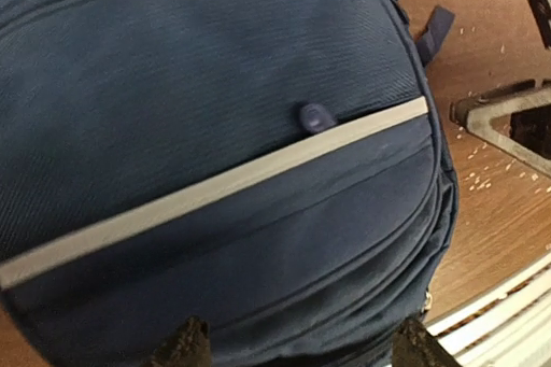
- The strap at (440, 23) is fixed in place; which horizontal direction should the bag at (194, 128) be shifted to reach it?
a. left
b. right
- b.
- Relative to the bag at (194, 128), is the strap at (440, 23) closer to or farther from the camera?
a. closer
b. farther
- b.
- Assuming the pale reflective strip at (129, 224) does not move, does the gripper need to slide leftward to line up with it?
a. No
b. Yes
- b.
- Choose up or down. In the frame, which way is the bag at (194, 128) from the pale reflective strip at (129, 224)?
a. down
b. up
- b.
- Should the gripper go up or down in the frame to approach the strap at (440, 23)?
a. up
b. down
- a.
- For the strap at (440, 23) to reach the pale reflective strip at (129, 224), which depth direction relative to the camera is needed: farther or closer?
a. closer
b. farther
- a.
